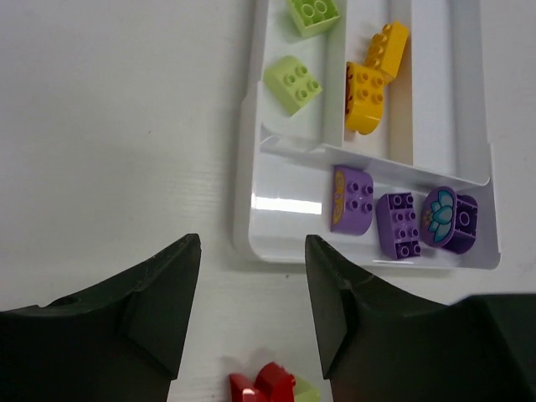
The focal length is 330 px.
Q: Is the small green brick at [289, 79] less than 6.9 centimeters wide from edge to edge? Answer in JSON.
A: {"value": true}
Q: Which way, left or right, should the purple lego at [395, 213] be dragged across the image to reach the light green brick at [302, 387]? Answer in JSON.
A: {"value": "left"}
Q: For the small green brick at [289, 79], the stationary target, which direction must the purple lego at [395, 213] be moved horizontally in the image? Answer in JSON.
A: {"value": "left"}
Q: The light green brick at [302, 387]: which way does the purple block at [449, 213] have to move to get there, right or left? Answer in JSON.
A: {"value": "left"}
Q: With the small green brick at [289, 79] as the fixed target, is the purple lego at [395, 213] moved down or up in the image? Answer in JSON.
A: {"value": "up"}
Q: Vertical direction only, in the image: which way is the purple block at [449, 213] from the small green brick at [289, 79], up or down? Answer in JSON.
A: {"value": "down"}
